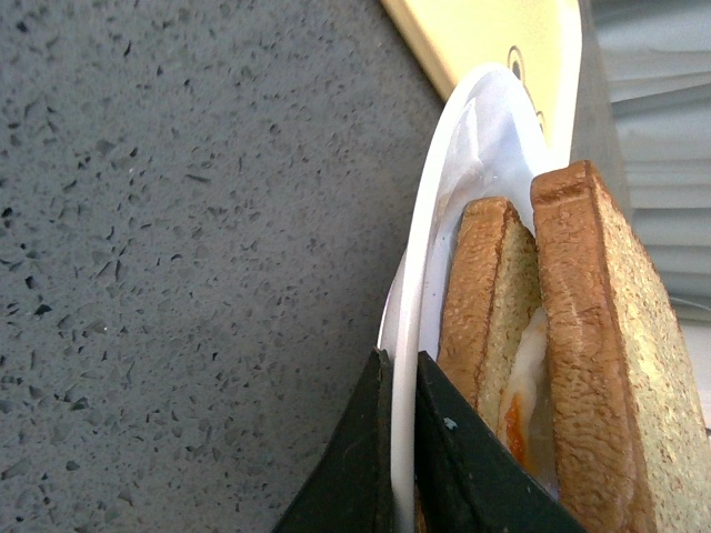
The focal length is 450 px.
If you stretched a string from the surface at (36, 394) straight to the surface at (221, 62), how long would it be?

About 3.2 inches.

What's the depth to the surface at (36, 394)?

That's 3.1 inches.

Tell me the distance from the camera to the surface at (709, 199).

The depth is 29.6 inches.

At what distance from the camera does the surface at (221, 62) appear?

It's 4.1 inches away.

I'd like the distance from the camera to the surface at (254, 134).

Approximately 4.5 inches.

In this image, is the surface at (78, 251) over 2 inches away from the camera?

yes

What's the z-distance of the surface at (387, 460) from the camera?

The depth is 2.6 inches.

